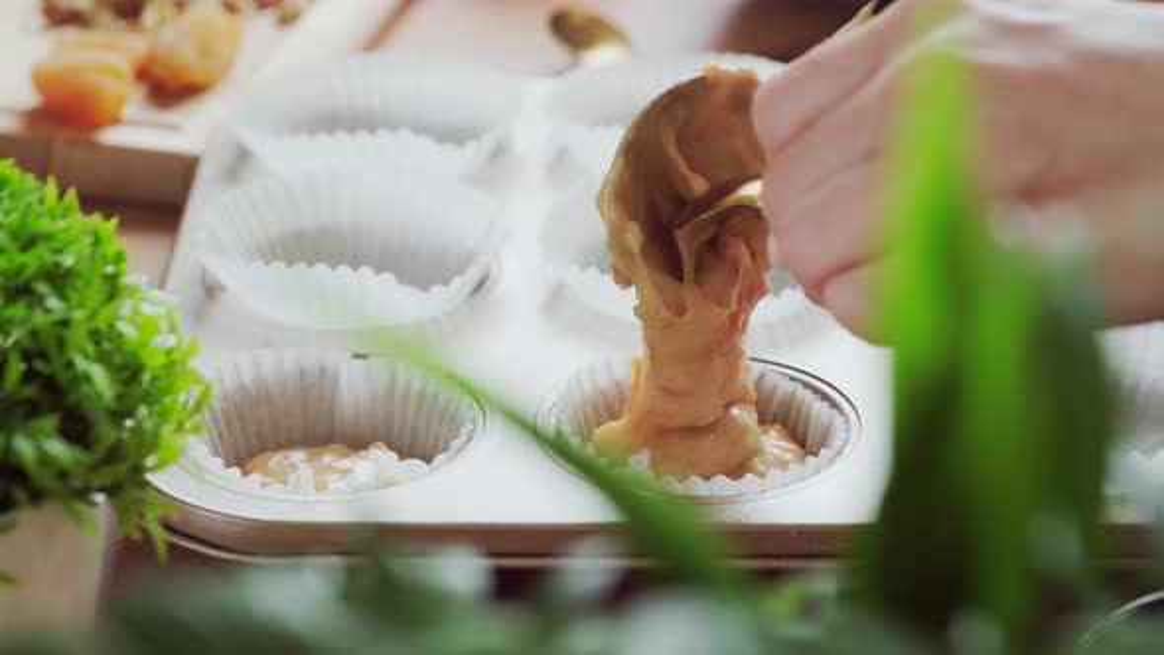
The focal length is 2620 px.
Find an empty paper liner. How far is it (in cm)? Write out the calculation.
Pixel: (350, 247)
Edge pixels: (204, 247), (500, 239)
Size in the image = √((500 − 204)² + (247 − 239)²) = 296 px
Physical size ≈ 7.2 cm
Distance = focal length × physical size / size in the image = 2620 × 7.2 / 296 = 63.7 cm
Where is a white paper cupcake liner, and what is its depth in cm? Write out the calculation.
Pixel: (772, 405)
Edge pixels: (543, 405), (855, 436)
Size in the image = √((855 − 543)² + (436 − 405)²) = 314 px
Physical size ≈ 6.6 cm
Distance = focal length × physical size / size in the image = 2620 × 6.6 / 314 = 55.1 cm
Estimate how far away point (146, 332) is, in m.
0.41
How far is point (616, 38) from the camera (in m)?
0.74
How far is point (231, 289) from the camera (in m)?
0.59
